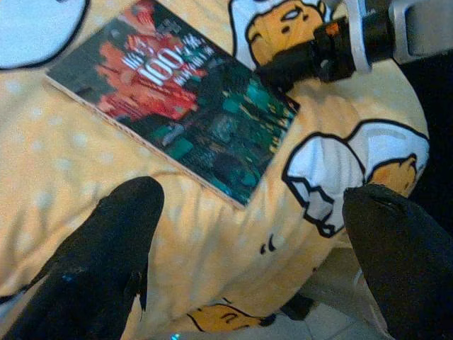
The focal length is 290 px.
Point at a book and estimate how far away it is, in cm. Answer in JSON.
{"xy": [146, 72], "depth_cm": 26.9}
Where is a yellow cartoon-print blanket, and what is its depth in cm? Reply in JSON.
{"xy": [224, 260], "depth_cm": 27.0}
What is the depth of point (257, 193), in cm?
26.8
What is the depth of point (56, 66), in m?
0.248
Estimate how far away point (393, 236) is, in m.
0.075
